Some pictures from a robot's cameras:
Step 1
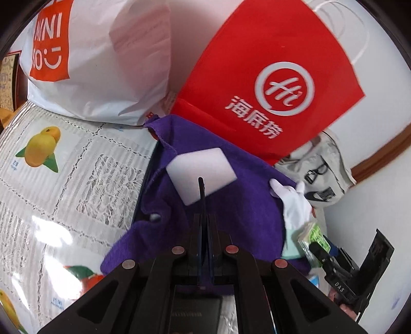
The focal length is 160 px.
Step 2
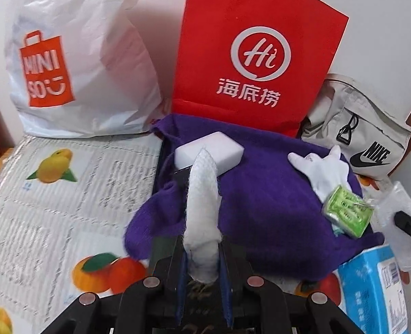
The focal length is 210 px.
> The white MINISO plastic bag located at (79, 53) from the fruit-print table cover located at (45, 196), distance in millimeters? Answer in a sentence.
They're about 179 mm apart.
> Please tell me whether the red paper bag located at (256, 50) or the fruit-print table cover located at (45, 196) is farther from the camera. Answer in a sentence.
The red paper bag is the farther one.
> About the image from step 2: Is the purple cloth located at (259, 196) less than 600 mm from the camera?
yes
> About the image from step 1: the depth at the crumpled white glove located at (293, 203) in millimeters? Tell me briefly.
Estimated at 254 mm.
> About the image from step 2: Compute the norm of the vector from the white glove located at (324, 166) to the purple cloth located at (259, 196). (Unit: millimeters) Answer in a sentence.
That's roughly 124 mm.
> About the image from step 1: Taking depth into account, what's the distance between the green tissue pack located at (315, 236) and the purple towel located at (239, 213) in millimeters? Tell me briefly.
Best guess: 146 mm.
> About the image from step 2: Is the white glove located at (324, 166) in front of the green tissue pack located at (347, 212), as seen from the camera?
no
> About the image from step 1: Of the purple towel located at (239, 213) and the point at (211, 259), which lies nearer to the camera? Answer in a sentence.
That would be the point at (211, 259).
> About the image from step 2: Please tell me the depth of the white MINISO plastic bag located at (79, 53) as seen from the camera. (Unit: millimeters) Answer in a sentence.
The camera is 170 mm from the white MINISO plastic bag located at (79, 53).
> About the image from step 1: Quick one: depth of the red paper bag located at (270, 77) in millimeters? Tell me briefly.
About 156 mm from the camera.
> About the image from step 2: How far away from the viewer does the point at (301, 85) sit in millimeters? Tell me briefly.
Approximately 286 mm.
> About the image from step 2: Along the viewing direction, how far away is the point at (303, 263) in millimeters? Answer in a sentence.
The point at (303, 263) sits about 192 mm away.
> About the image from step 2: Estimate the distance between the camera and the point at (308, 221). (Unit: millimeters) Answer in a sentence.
It's roughly 266 mm from the lens.
